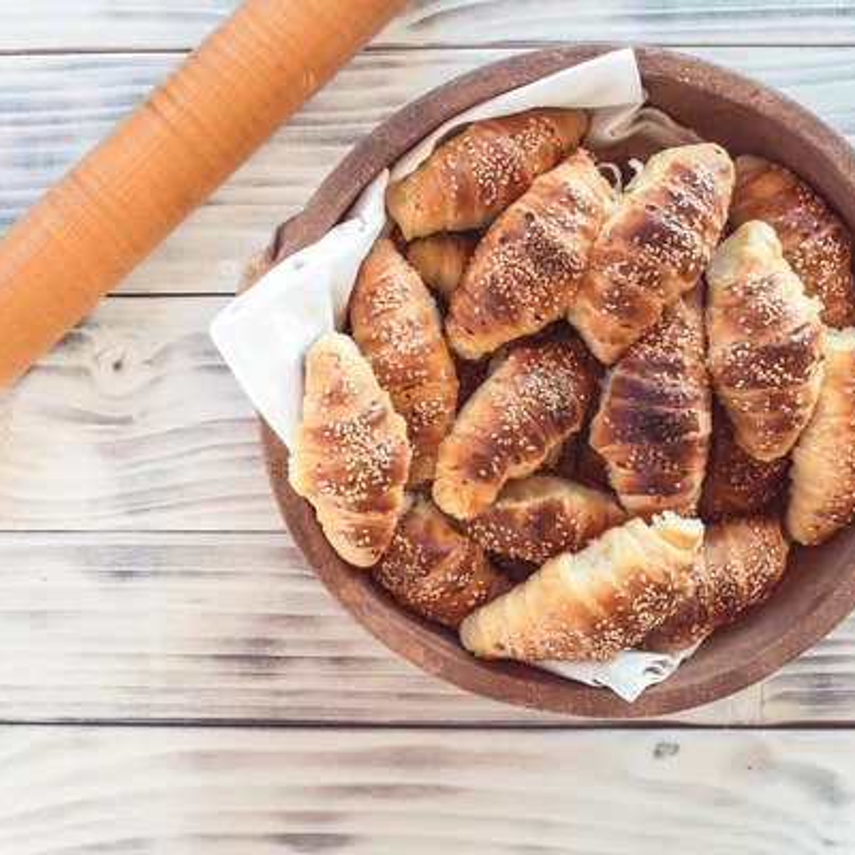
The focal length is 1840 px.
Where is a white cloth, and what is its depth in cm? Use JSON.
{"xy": [338, 255], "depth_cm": 95.7}
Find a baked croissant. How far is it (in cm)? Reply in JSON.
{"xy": [593, 595], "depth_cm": 95.2}
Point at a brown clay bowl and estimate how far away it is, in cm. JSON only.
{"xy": [806, 571], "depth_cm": 101.5}
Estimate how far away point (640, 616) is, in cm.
95.1
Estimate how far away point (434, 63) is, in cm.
111.4
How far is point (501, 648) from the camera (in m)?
0.984
